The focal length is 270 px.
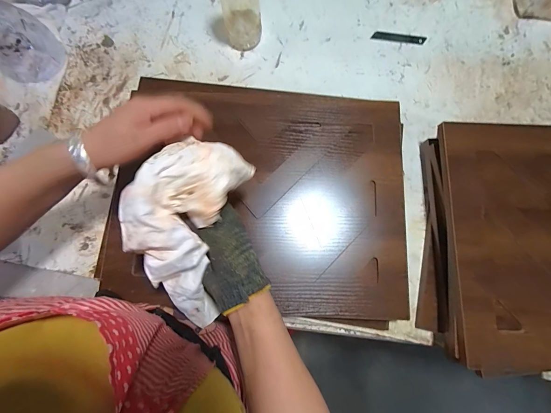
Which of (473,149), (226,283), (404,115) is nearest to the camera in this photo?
(226,283)

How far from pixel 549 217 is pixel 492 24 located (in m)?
0.385

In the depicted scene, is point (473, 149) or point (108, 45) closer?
point (473, 149)

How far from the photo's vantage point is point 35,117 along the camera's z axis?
472mm

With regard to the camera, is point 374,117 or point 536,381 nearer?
point 374,117

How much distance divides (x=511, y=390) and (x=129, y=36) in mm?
1952

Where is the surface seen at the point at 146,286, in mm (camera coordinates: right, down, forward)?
(-180, 113, 382)

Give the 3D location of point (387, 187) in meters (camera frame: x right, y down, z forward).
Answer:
(0.167, -0.029, 0.406)

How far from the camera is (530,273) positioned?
14.25 inches

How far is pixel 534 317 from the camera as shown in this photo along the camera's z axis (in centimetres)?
34.8

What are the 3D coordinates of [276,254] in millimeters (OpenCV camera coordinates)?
(2, 70, 391)

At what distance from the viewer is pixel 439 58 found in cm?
50.2

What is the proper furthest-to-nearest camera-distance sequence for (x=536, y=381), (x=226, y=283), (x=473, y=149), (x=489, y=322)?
(x=536, y=381), (x=473, y=149), (x=489, y=322), (x=226, y=283)

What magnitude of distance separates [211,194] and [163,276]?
0.360 ft

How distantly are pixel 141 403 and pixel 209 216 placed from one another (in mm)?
149

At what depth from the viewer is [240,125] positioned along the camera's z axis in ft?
1.410

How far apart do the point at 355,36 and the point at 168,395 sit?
0.592 meters

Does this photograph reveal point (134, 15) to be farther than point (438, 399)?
No

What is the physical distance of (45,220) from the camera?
1.446 feet

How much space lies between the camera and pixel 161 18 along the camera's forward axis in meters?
0.514

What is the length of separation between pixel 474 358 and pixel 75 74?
761 millimetres

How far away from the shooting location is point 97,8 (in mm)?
525

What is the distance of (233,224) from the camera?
0.304 metres
